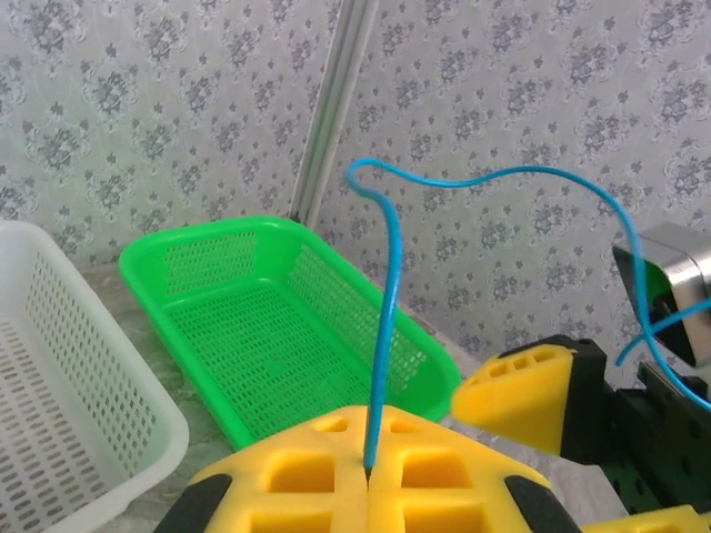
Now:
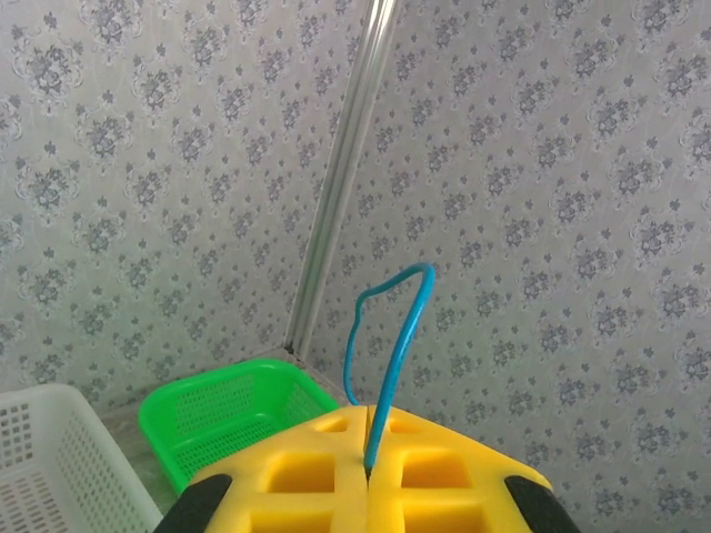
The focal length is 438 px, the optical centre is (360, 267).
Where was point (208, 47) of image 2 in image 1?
out of view
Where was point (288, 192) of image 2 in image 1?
[297, 13]
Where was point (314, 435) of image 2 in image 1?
on the gripper
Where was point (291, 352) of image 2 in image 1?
[297, 222]
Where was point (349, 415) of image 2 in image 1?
on the gripper
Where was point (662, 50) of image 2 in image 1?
out of view
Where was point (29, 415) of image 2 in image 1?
out of view
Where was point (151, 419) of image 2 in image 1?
[135, 268]
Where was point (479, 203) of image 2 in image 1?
[540, 28]
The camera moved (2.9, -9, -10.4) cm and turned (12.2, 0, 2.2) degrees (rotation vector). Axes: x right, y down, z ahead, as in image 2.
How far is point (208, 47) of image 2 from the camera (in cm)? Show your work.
Match in image 1: out of view, so can't triangulate
Estimated depth ≈ 57.0 cm
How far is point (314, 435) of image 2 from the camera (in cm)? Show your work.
Match in image 1: it moves with the camera, so can't triangulate
Estimated depth ≈ 7.7 cm
